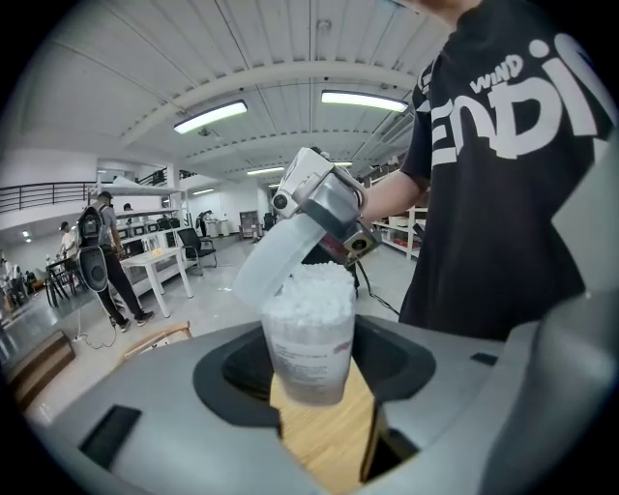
container in frame ... yes
farthest of the point at (400, 132) and the point at (346, 156) ... the point at (346, 156)
